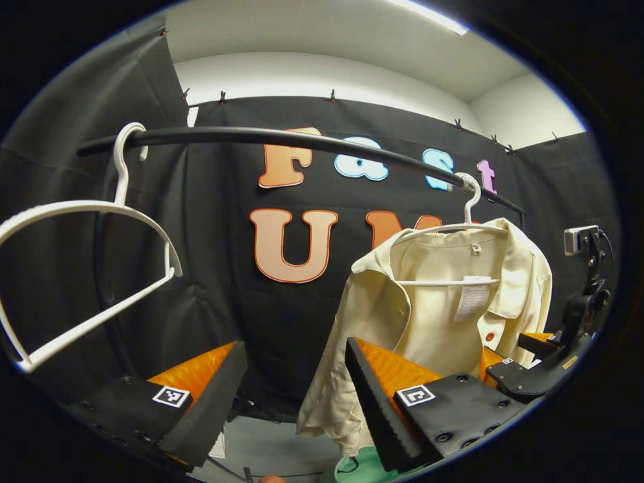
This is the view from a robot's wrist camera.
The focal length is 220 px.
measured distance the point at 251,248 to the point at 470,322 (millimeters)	769
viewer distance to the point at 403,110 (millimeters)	912
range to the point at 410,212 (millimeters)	825
